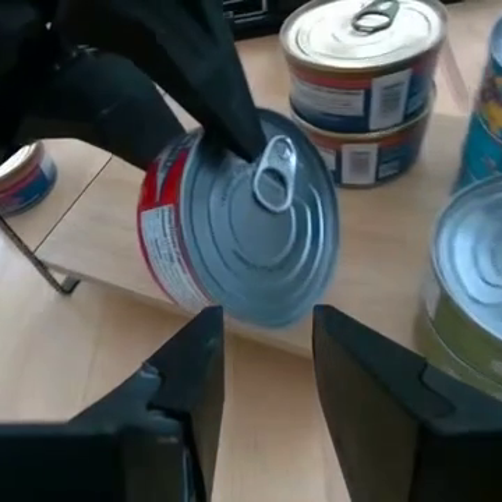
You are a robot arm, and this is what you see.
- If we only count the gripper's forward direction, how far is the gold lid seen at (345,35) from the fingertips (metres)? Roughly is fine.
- About 0.16 m, forward only.
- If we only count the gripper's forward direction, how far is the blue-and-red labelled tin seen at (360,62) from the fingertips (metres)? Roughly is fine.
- About 0.14 m, forward only.
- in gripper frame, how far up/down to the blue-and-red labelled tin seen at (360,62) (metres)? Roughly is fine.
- Shift 0.06 m up.
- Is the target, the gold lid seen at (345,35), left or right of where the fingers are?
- That's right.
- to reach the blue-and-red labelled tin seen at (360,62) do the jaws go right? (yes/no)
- Yes
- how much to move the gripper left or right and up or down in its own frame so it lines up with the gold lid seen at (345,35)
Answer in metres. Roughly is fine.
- The gripper should go 0.05 m right and 0.08 m up.
